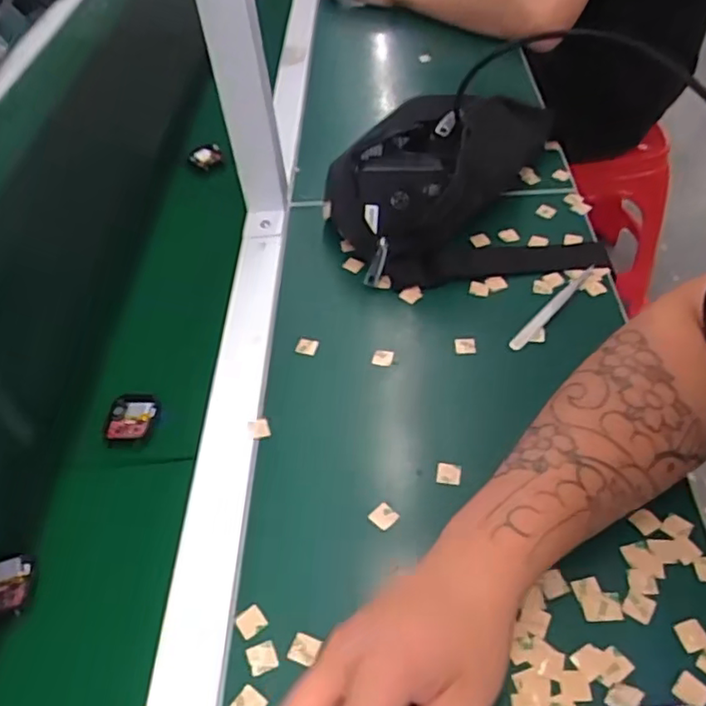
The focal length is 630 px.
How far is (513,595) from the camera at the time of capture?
320 mm

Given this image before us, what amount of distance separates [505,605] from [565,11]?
903mm

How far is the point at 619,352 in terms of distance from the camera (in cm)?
40.7

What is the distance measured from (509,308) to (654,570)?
0.797 feet

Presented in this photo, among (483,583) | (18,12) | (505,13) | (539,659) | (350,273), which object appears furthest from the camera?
(18,12)

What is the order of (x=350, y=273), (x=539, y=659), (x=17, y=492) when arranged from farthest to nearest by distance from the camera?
1. (x=17, y=492)
2. (x=350, y=273)
3. (x=539, y=659)

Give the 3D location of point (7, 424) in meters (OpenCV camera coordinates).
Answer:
(-0.479, 0.099, 0.875)

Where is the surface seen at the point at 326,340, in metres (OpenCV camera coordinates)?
(-0.023, -0.011, 0.534)

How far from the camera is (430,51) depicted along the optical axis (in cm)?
89.7

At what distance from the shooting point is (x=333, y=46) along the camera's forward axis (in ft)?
3.407

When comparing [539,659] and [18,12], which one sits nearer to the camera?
[539,659]

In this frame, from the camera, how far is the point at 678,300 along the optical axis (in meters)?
0.424

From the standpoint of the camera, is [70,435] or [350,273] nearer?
[350,273]

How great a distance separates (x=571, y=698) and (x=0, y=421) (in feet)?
2.663

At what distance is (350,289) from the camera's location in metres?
0.578

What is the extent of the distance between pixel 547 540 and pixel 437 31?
890 mm

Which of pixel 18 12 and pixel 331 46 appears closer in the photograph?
pixel 331 46

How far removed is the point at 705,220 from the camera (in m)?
1.849

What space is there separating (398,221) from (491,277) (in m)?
0.099

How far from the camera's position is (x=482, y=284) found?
0.570m

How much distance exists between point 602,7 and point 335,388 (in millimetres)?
816

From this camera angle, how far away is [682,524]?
0.406m

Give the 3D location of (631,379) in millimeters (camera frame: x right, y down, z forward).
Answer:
(171, 17, 388)
